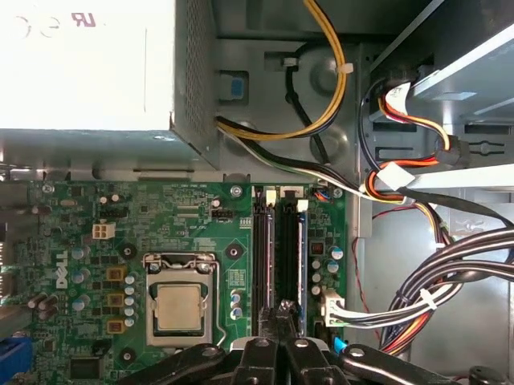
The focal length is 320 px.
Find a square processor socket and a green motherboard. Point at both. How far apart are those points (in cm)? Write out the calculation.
Square processor socket: at (182, 298), depth ~ 22.1 cm
Green motherboard: at (86, 264), depth ~ 22.4 cm
Difference in the image plane ~ 7.3 cm
Depth difference = 22.4 - 22.1 = 0.3 cm
Total distance = sqrt(difference in the image plane**2 + depth difference**2) = sqrt(7.3**2 + 0.3**2) = 7.3 cm
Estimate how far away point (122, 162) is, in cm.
17.8
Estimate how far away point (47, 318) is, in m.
0.221
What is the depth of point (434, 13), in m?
0.154
